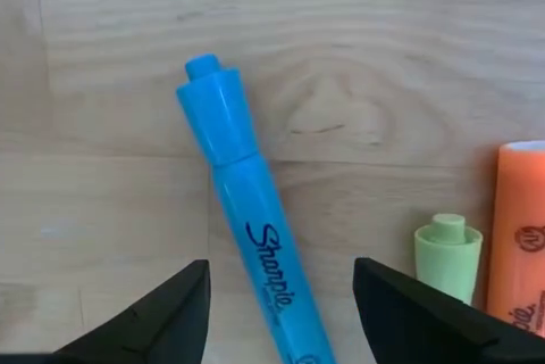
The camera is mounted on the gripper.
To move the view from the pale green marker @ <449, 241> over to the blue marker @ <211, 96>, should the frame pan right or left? left
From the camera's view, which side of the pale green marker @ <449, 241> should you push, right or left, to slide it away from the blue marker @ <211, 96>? left
